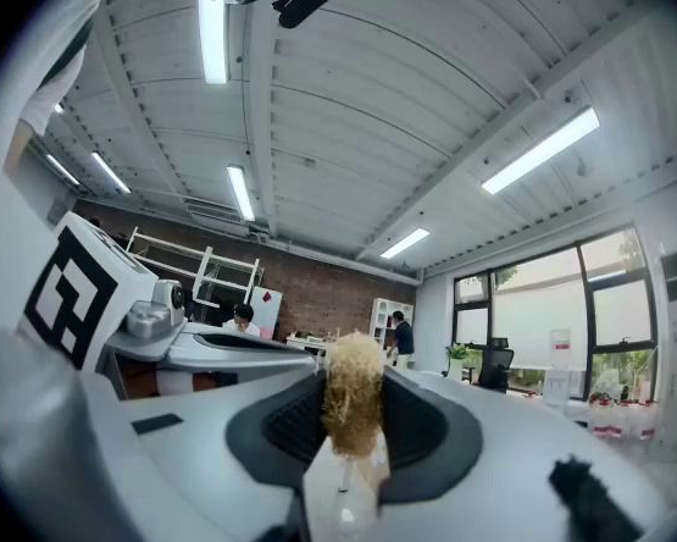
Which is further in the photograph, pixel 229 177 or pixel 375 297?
pixel 375 297

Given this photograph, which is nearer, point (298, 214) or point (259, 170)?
point (259, 170)

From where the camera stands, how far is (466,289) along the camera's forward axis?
3.407 meters

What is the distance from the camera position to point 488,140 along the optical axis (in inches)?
41.54

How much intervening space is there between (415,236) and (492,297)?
2037mm

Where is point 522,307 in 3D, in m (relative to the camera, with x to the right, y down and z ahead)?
(2.993, 0.584, 2.106)

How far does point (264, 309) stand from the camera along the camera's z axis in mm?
3193

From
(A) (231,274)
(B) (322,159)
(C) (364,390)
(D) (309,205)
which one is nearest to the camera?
(C) (364,390)

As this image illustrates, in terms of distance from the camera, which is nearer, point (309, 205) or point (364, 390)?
point (364, 390)

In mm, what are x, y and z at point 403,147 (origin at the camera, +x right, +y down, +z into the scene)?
(632, -1284, 1609)

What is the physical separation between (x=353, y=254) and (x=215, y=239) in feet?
10.737

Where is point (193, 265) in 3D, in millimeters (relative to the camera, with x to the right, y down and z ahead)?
(-3073, -129, 3426)

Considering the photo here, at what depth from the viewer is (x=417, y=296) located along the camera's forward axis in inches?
182.12

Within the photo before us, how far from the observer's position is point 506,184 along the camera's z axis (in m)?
1.191

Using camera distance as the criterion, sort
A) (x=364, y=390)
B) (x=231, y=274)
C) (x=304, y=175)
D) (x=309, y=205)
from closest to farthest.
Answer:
(x=364, y=390)
(x=304, y=175)
(x=309, y=205)
(x=231, y=274)

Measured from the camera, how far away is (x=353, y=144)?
173.2cm

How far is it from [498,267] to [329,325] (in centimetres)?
372.0

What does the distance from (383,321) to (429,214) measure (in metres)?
2.649

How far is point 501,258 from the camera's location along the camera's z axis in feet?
8.101

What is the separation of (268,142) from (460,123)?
6.450ft

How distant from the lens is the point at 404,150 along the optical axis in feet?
5.406

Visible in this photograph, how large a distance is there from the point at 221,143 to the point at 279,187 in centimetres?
101.3

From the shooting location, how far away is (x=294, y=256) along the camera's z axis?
13.833 feet
